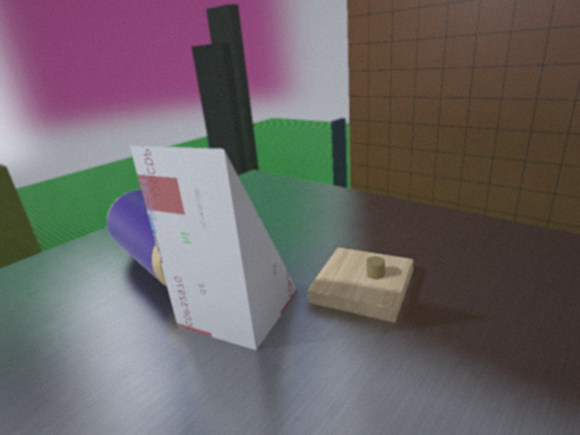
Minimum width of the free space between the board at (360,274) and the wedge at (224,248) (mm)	14
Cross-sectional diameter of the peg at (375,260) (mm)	15
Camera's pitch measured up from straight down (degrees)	65
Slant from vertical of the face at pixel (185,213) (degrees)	0
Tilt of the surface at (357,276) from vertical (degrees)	90
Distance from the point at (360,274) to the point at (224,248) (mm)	130
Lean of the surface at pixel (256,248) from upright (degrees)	0
